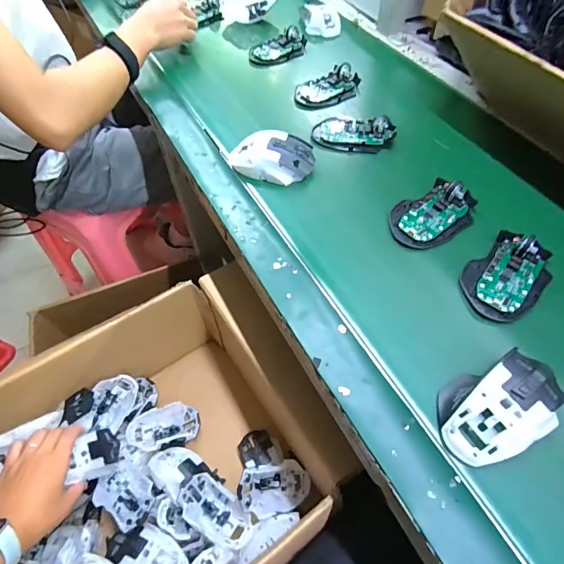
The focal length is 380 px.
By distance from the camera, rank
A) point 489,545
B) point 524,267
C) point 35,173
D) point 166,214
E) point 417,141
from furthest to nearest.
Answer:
point 166,214 → point 35,173 → point 417,141 → point 524,267 → point 489,545

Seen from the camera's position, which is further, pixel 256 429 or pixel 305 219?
pixel 256 429

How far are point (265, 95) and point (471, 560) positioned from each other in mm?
640

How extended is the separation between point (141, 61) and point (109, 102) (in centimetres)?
9.5

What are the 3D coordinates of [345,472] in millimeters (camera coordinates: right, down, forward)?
(72, 218, 435)

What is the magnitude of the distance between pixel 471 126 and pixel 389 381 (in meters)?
0.439

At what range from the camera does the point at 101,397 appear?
24.30 inches

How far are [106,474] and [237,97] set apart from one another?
2.086 ft

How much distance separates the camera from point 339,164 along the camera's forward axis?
1.716 feet

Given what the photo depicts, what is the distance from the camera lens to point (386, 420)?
13.20 inches

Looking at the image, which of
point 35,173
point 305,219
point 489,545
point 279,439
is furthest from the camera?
point 35,173

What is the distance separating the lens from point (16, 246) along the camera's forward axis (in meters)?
1.479

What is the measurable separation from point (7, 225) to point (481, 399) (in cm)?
107.0

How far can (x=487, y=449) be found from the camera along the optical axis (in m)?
0.310

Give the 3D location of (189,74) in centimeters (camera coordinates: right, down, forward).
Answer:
(-16.2, -36.4, 66.6)

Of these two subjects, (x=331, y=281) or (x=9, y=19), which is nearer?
(x=331, y=281)

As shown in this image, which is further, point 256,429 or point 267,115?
point 256,429

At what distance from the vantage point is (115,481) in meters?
0.589

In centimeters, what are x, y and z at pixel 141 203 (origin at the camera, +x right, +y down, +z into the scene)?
(-31.3, -17.4, 84.3)

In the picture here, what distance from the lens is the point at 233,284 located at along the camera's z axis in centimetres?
58.5

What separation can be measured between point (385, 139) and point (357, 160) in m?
0.055

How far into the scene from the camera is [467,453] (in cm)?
31.5

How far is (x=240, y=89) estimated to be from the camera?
2.101 ft
